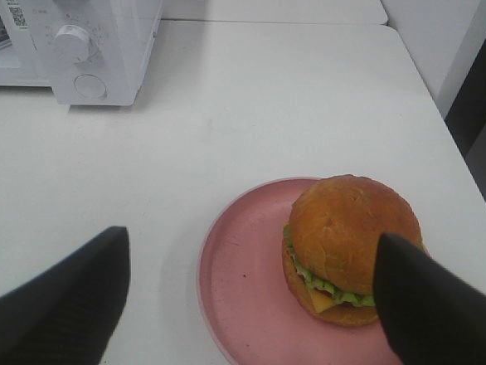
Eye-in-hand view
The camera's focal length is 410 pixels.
- Measured only along the gripper's pointing direction, how far away from the fingertips is the pink plate at (241, 291)?
- 196 mm
- How far must the jaws travel forward to reach the level of the burger at (350, 248)?
- 152 mm
- Looking at the image, is the burger at (350, 248) situated on the gripper's left or right?
- Right
- How far do I shift left or right to line up with the pink plate at (241, 291)?
- 10 mm to the left
